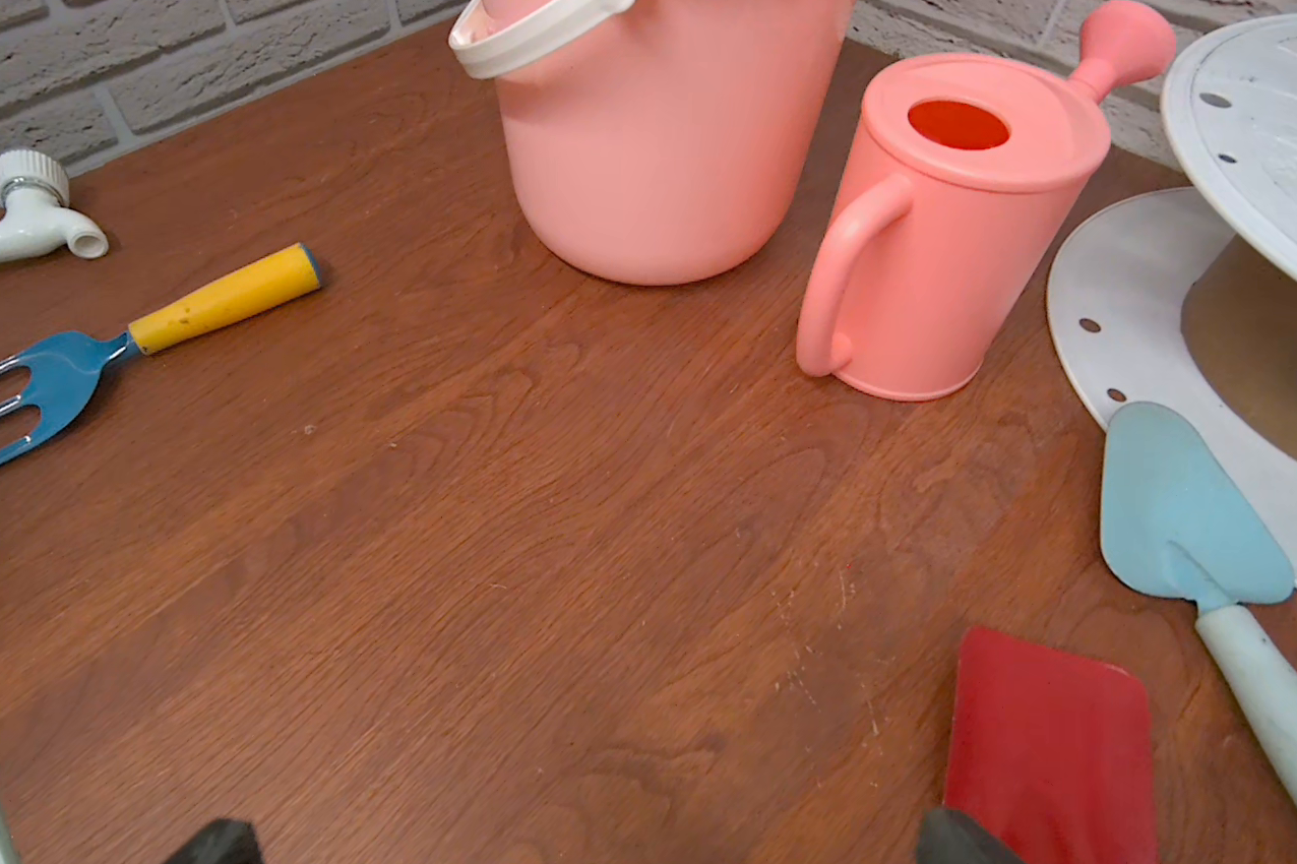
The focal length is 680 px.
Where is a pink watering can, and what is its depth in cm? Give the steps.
Pixel: (979, 139)
Edge pixels: (861, 117), (1052, 237)
Apparent size = sqrt((1052 - 861)^2 + (237 - 117)^2) = 226 px
True size: about 9.2 cm
Distance = focal length * true size / apparent size = 680 * 9.2 / 226 = 27.7 cm
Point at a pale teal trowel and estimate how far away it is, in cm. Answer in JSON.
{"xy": [1182, 534], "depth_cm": 29.1}
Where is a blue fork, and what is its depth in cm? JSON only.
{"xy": [64, 364], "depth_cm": 36.4}
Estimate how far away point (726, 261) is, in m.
0.380
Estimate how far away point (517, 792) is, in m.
0.248
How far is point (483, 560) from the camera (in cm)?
30.1
